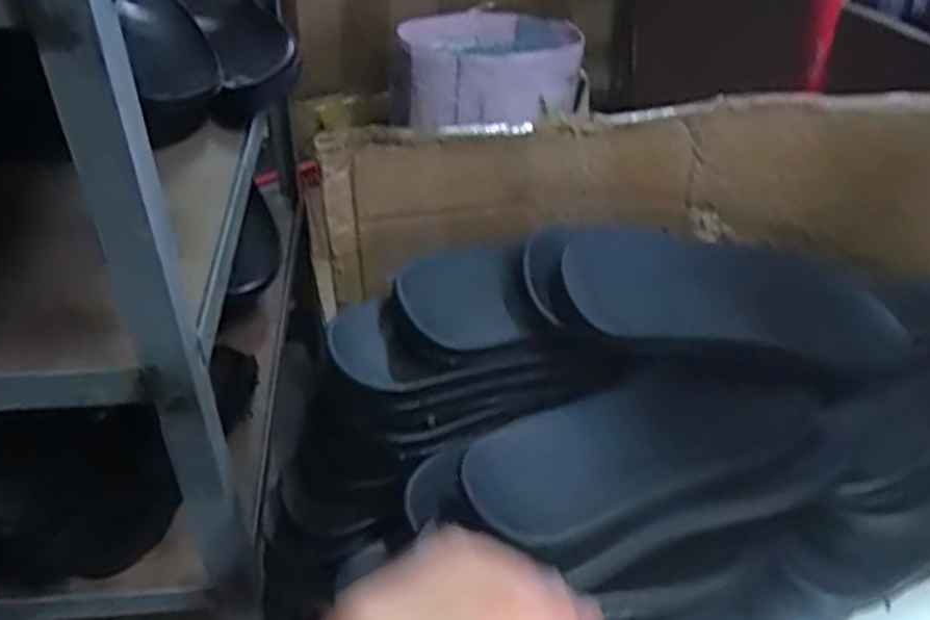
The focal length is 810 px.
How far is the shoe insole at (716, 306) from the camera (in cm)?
49.3
